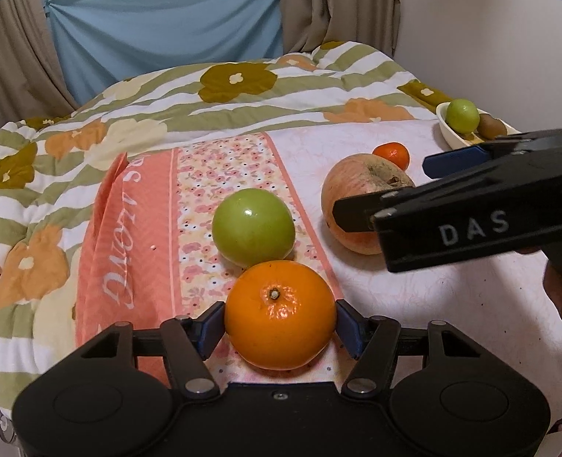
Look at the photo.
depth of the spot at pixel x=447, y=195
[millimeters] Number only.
77
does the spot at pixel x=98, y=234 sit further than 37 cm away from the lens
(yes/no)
No
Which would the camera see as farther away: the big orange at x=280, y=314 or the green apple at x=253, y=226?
green apple
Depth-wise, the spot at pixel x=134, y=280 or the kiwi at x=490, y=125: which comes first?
spot at pixel x=134, y=280
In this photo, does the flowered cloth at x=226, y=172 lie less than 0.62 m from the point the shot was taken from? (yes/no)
Yes
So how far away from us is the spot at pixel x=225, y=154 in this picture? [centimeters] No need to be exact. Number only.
29
